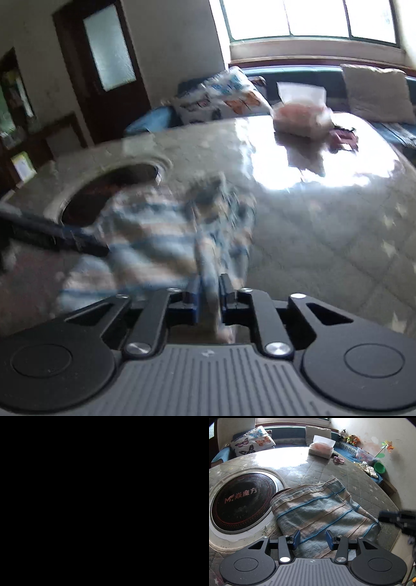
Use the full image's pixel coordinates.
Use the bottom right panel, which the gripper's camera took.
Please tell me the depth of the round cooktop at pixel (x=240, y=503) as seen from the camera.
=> about 20.7 centimetres
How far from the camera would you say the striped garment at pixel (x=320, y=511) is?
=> about 19.9 centimetres
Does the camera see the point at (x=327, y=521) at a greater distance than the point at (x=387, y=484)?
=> no
